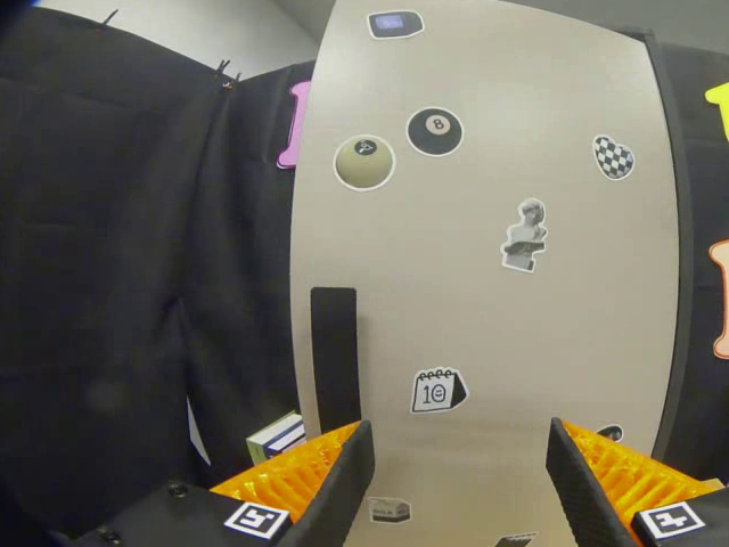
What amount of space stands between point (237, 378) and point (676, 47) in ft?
5.091

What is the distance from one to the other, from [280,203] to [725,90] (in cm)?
119.4

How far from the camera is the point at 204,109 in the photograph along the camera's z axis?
40.72 inches

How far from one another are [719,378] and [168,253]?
4.623ft

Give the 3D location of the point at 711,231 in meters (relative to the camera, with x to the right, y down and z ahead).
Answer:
(0.712, -0.111, 0.529)

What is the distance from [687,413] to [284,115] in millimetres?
1332

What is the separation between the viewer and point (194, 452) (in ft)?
2.888

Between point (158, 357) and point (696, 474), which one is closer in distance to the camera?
point (696, 474)

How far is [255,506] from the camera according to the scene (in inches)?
2.99

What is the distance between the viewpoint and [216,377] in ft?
3.017

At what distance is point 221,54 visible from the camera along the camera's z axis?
1.343 meters

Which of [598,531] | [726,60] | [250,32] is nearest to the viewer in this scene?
[598,531]

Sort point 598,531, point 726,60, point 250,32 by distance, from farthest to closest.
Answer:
point 250,32, point 726,60, point 598,531

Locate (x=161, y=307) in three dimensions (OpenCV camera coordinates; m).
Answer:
(-0.568, 0.097, 0.911)

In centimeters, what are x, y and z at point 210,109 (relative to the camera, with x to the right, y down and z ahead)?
(-55.1, -59.7, 105.1)

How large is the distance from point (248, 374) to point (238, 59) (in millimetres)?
1554

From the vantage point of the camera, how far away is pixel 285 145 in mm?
933

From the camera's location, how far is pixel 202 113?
1.028 metres

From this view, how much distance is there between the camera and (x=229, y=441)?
2.964ft

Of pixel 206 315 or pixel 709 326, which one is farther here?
pixel 206 315

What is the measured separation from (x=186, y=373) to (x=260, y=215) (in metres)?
0.528

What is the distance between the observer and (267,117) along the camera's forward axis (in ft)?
3.208
